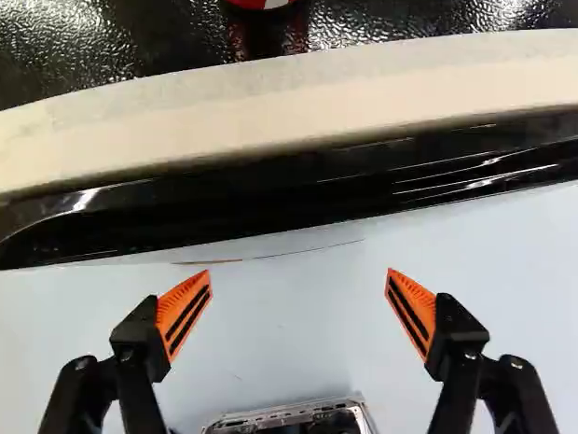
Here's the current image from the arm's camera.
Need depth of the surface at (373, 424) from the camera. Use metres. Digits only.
0.606
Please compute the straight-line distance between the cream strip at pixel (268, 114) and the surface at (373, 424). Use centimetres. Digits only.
85.9
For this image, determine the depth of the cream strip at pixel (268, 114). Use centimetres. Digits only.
12.2
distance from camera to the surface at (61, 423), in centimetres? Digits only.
7.6
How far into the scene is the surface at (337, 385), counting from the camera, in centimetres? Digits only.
78.9
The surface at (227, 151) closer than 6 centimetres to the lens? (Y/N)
N.
